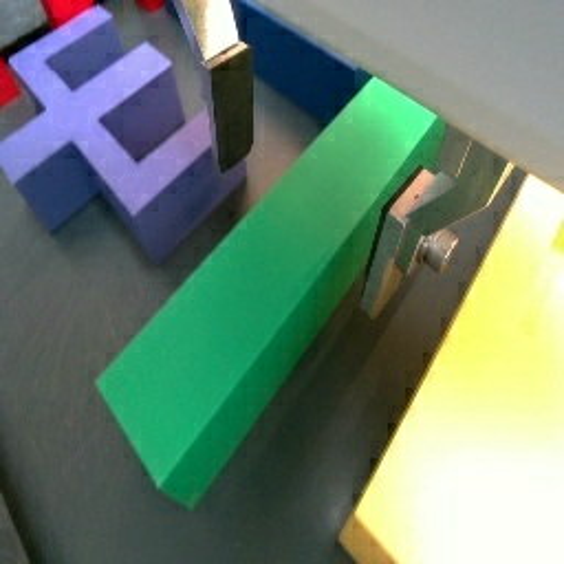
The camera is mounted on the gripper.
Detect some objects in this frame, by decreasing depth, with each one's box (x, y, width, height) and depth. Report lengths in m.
blue block: [234, 0, 136, 126]; 0.206 m
purple block: [0, 7, 247, 255]; 0.195 m
green rectangular block: [97, 79, 346, 430]; 0.113 m
yellow block: [339, 176, 225, 388]; 0.081 m

